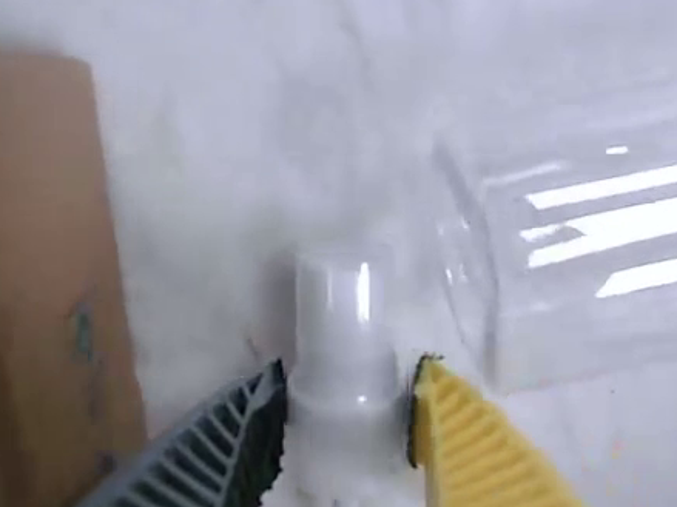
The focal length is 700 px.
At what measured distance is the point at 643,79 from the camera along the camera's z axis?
140 millimetres

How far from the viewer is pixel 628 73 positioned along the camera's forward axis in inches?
5.48

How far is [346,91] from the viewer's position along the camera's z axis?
14.0cm

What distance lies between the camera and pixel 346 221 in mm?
147

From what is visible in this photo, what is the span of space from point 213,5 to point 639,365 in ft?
0.386

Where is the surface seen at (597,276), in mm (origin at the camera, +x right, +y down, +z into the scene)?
(55, 5, 151)

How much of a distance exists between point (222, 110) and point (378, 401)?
0.211 feet

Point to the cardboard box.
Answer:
(11, 293)

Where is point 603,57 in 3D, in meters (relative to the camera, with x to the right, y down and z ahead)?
(0.051, -0.038, 0.138)

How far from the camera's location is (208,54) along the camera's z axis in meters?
0.136

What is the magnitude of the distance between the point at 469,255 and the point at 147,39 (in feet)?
0.258

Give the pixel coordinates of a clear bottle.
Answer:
(629, 241)

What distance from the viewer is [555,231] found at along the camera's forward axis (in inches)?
5.84

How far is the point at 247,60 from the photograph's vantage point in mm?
137

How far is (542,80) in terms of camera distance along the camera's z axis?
139mm

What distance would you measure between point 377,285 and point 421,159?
33mm
